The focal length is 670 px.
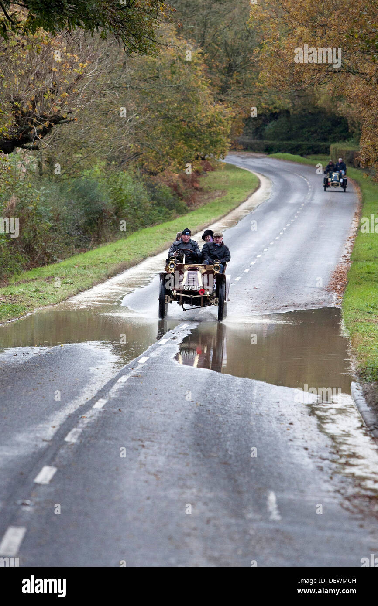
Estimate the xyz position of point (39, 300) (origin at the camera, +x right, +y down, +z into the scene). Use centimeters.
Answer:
(-406, -7, 1803)

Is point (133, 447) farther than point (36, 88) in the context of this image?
No

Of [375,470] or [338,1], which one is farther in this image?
[338,1]

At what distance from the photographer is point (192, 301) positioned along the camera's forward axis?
16125 mm

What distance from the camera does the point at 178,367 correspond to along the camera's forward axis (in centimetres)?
1166

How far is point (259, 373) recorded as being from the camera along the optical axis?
11.5 metres

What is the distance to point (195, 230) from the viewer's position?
113 ft

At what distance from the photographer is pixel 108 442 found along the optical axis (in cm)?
760

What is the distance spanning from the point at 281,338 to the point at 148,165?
107 ft

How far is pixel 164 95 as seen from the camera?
1572 inches

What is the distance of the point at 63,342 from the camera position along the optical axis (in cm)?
1332

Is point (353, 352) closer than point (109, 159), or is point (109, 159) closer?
point (353, 352)

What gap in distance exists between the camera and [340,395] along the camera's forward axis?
10.2 metres

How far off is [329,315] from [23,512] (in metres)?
12.5

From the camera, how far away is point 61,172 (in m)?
32.1

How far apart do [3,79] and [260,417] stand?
12584mm

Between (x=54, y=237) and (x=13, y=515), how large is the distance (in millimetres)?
25220

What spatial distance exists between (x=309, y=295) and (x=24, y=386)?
1193 centimetres

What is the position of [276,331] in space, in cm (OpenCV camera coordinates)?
(199, 65, 1508)

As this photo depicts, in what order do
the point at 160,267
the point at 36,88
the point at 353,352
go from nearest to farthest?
the point at 353,352 < the point at 36,88 < the point at 160,267

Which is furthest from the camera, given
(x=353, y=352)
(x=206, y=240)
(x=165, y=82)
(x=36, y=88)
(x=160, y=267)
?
(x=165, y=82)

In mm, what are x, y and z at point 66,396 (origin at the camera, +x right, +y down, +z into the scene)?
(-1739, 1330, 9453)

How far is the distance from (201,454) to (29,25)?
8.62 meters
